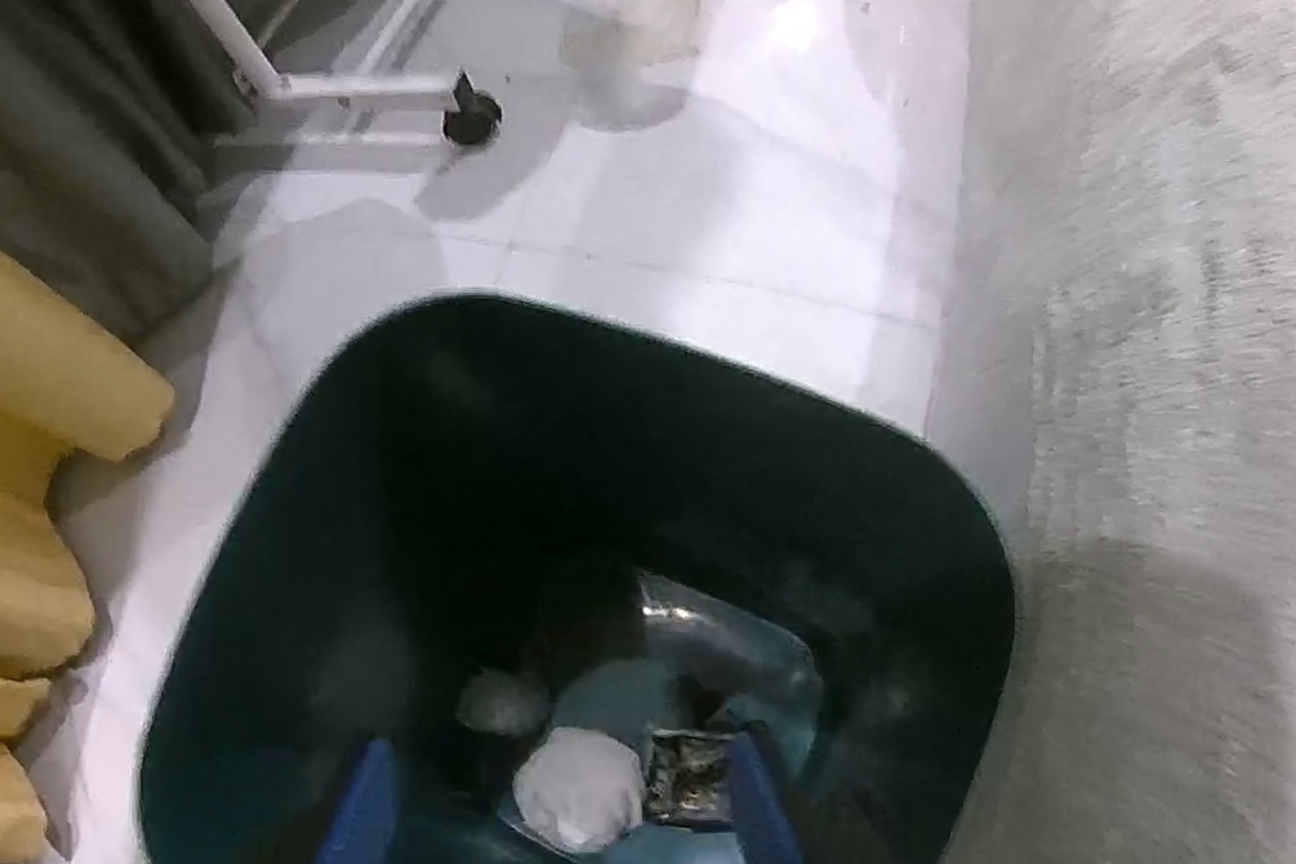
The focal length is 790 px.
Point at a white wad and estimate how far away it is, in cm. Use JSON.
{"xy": [578, 785], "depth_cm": 42.6}
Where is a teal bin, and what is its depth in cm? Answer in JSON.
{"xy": [356, 493], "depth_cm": 27.5}
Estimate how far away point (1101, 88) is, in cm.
15.6
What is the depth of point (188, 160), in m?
0.62
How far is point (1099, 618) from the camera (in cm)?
12.5
